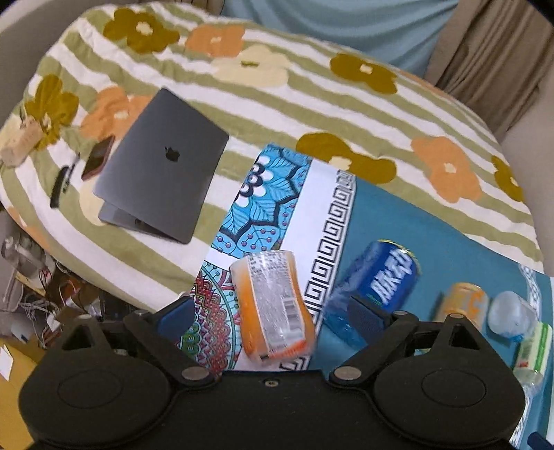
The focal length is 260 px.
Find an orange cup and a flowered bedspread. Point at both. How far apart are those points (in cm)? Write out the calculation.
Orange cup: at (274, 301), depth ≈ 18.5 cm
Flowered bedspread: at (277, 90), depth ≈ 65.4 cm
Offset in the image plane ≈ 47.7 cm
Depth offset = 65.4 - 18.5 = 46.9 cm
Total distance = sqrt(offset in the image plane^2 + depth offset^2) = sqrt(47.7^2 + 46.9^2) = 66.9 cm
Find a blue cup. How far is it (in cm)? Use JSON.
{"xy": [377, 287], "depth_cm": 19.5}
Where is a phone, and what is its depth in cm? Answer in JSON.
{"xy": [98, 158], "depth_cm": 49.1}
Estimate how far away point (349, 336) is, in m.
0.224
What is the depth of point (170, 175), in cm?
45.5
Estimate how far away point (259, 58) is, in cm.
71.2
